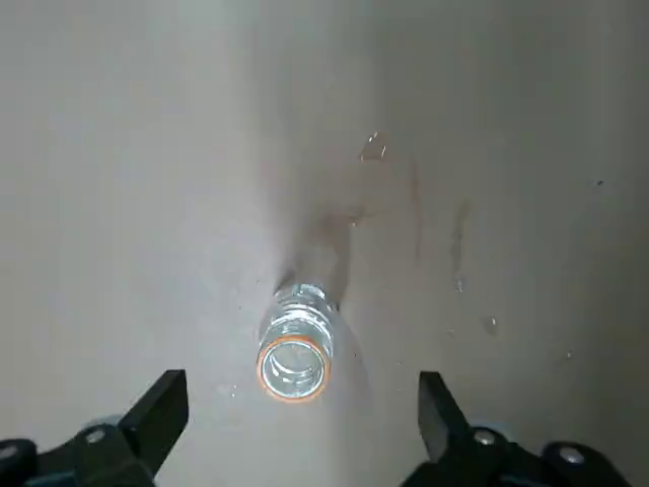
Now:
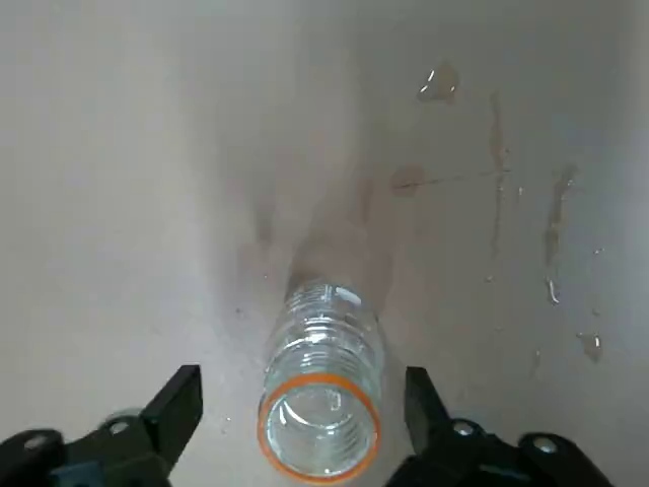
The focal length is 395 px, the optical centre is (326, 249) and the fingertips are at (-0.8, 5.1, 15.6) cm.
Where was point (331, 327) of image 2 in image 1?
[302, 311]
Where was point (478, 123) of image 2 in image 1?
[401, 175]
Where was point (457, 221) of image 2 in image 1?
[390, 240]
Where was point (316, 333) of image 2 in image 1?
[292, 314]
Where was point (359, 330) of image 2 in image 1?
[320, 312]
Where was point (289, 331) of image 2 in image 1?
[275, 315]
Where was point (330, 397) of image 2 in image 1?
[298, 351]
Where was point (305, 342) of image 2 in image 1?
[285, 319]
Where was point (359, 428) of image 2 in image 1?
[316, 369]
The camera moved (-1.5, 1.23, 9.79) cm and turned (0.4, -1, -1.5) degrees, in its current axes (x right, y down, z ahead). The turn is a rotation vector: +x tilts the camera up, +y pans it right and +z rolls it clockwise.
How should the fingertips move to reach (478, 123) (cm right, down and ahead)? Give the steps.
Match in image 1: (401, 175)
Lens distortion: small
Corrected for the turn = (401, 175) rotated by (-0.4, 1, 1.5) degrees = (410, 180)
Shift in x = 410 - 478 = -68 px
Pixels from centre = 410 - 326 = 84 px
Depth = (focal length × move right - pixels from centre × move ahead) / shift = (395 × (-1.5) - 84 × 9.79) / (-68) = (-592.5 - 822.36) / (-68) = -1414.86 / (-68) = 20.8 cm
Right of the camera = (x - centre x) × depth / focal length = (478 - 326) × 20.8 / 395 = 8.0 cm
Down from the camera = (y - centre y) × depth / focal length = (123 - 249) × 20.8 / 395 = -6.6 cm
Offset = (right, down, depth) - fingertips = (8.0, -6.6, 20.8) - (-0.8, 5.1, 15.6) = (8.8, -11.7, 5.2) cm
Is that point where the fingertips would close? no
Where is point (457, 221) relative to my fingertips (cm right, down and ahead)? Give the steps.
Match in image 1: (390, 240)
Lens distortion: small
Corrected for the turn = (390, 240) rotated by (-0.4, 1, 1.5) degrees = (397, 245)
Shift in x = 397 - 457 = -60 px
Pixels from centre = 397 - 326 = 71 px
Depth = (focal length × move right - pixels from centre × move ahead) / shift = (395 × (-1.5) - 71 × 9.79) / (-60) = (-592.5 - 695.09) / (-60) = -1287.59 / (-60) = 21.5 cm
Right of the camera = (x - centre x) × depth / focal length = (457 - 326) × 21.5 / 395 = 7.1 cm
Down from the camera = (y - centre y) × depth / focal length = (221 - 249) × 21.5 / 395 = -1.5 cm
Offset = (right, down, depth) - fingertips = (7.1, -1.5, 21.5) - (-0.8, 5.1, 15.6) = (7.9, -6.6, 5.9) cm
Is that point where the fingertips would close? no
